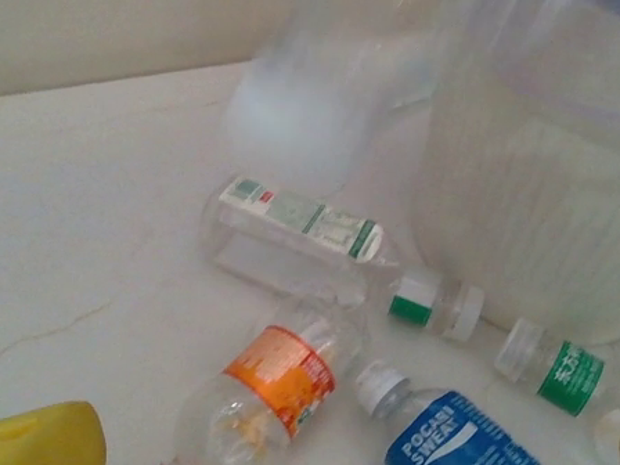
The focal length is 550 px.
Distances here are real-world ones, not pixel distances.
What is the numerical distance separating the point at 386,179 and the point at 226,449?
0.294 meters

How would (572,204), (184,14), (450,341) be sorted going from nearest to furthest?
(572,204) < (450,341) < (184,14)

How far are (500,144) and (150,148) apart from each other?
1.090 ft

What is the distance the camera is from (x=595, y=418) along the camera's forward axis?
0.339 m

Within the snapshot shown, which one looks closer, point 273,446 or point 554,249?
point 273,446

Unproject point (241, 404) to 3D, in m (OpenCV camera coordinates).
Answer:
(-0.036, 0.091, 0.293)

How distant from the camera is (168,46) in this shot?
2.001ft

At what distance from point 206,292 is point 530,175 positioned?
0.241 metres

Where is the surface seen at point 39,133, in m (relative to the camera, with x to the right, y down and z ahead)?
(-0.247, -0.091, 0.517)

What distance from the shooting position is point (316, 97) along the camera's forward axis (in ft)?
1.916

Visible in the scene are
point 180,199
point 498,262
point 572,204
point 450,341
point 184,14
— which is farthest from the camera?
point 184,14

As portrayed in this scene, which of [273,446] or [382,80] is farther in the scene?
[382,80]

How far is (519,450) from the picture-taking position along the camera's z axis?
283mm

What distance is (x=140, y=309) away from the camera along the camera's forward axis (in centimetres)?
39.5

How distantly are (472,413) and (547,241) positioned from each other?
4.42 inches

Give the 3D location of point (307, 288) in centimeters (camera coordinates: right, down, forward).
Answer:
(-0.1, 3.8, 37.1)

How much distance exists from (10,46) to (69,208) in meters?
0.209

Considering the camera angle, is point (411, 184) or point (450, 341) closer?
point (450, 341)

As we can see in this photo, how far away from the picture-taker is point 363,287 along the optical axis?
1.206ft

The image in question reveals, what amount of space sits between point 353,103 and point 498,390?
13.31 inches

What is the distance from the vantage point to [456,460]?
27.5cm

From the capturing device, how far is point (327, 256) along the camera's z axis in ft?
1.206

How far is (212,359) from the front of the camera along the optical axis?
14.62 inches
